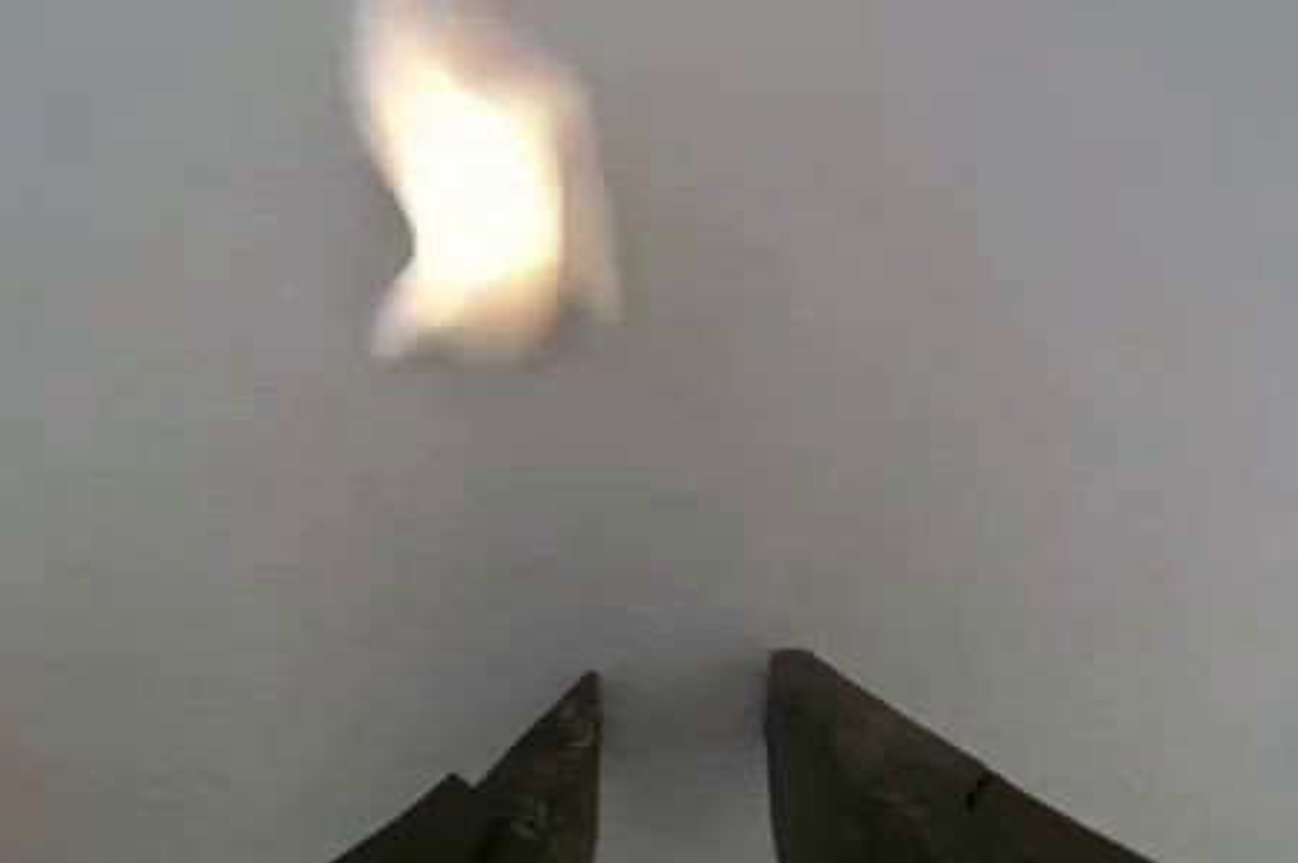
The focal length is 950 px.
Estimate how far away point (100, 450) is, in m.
0.103
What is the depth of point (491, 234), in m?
0.107
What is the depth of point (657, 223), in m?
0.109
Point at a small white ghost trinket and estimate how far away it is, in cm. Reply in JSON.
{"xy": [471, 100], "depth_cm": 10.6}
